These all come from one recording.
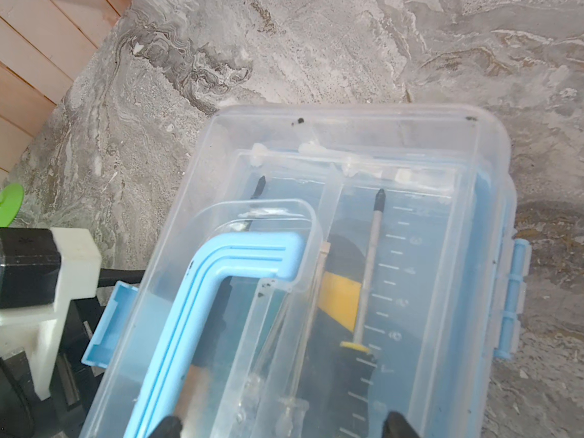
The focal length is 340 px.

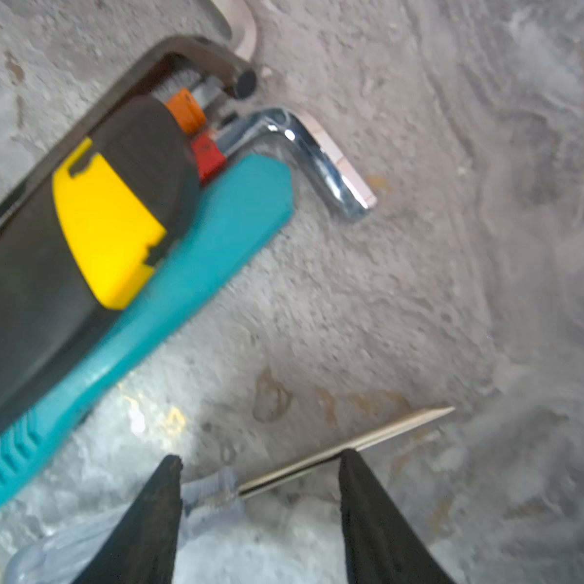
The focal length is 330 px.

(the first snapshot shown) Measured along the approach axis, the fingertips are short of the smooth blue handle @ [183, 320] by 0.06 m.
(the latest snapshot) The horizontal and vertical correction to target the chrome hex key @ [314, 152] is 0.02 m to the right and 0.08 m up.
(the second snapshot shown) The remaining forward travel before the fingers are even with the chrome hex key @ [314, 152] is 0.04 m.
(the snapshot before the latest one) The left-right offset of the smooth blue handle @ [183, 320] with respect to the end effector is 0.04 m to the left.
